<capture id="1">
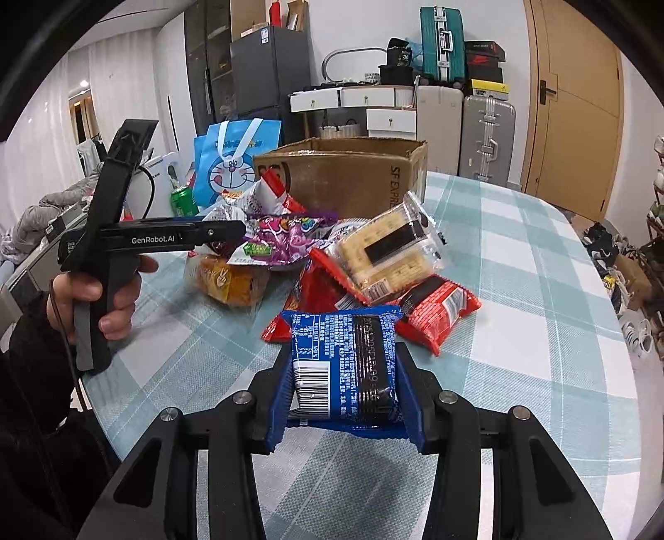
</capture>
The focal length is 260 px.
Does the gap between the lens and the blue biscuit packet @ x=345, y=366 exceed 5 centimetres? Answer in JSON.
{"result": true}

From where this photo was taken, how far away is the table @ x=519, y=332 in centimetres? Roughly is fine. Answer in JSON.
{"result_cm": 19}

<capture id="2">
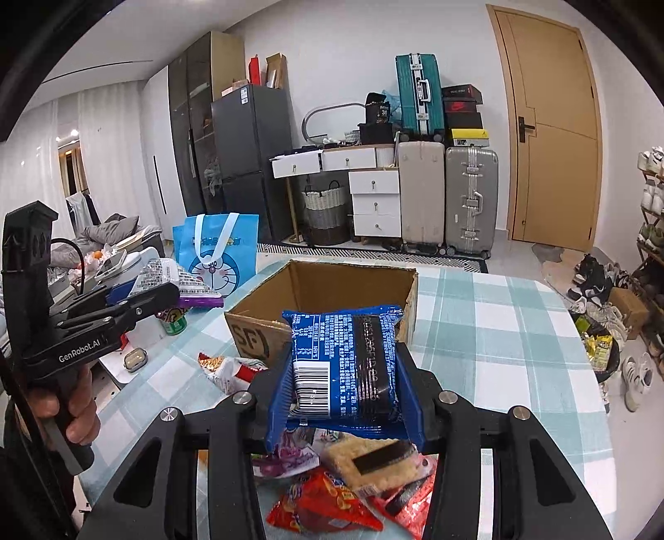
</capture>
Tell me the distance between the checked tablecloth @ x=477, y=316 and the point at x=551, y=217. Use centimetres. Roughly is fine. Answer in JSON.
{"result_cm": 227}

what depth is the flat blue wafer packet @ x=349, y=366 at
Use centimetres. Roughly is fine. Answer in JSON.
{"result_cm": 10}

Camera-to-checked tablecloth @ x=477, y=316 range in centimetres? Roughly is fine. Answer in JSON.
{"result_cm": 39}

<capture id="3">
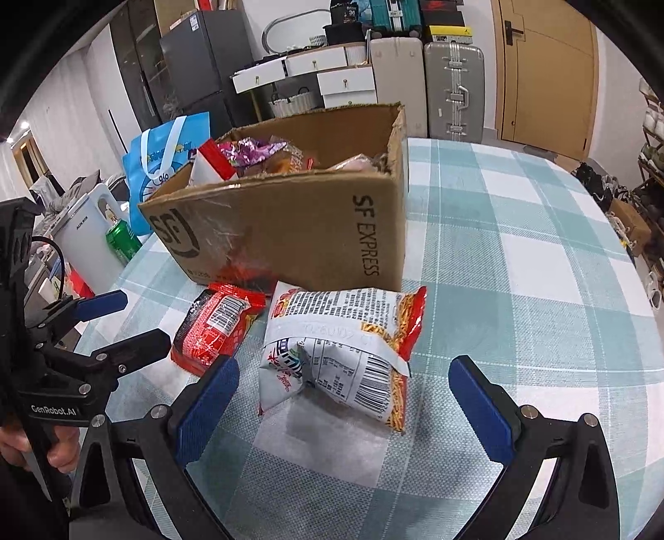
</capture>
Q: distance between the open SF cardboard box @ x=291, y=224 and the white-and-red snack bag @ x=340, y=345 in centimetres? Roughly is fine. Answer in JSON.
{"result_cm": 7}

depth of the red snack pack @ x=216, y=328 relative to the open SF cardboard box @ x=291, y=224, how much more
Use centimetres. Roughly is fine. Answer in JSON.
{"result_cm": 3}

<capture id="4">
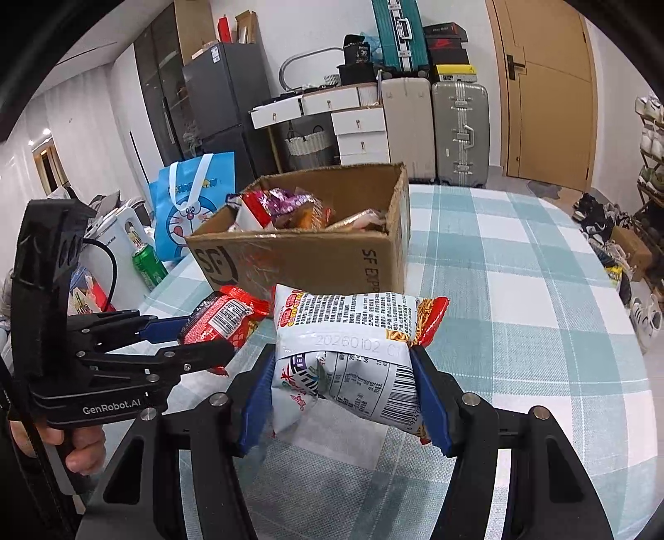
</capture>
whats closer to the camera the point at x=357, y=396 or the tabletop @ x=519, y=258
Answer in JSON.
{"result": "point at x=357, y=396"}

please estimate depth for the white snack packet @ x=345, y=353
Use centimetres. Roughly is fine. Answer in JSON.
{"result_cm": 9}

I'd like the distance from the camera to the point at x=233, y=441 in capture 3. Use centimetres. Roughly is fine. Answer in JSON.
{"result_cm": 13}

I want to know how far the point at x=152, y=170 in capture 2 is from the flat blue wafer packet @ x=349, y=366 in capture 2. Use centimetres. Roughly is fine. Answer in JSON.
{"result_cm": 433}

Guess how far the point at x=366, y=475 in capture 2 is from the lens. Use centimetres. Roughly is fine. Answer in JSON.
{"result_cm": 17}

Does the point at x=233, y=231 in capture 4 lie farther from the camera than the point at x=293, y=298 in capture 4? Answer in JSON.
{"result": true}

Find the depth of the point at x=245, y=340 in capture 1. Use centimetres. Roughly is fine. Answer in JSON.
{"result_cm": 20}

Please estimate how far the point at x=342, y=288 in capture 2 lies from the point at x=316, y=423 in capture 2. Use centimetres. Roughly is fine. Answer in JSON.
{"result_cm": 29}

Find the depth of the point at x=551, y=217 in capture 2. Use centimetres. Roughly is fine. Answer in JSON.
{"result_cm": 171}

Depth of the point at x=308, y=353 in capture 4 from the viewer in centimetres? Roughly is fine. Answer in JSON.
{"result_cm": 9}

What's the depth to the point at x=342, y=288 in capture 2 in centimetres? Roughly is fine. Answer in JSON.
{"result_cm": 38}

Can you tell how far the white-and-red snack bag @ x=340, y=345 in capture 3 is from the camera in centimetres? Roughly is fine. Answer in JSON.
{"result_cm": 11}

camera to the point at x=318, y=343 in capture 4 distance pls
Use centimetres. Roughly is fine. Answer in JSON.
{"result_cm": 9}

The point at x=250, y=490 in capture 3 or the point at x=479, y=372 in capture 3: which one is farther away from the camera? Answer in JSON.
{"result": "point at x=250, y=490 in capture 3"}

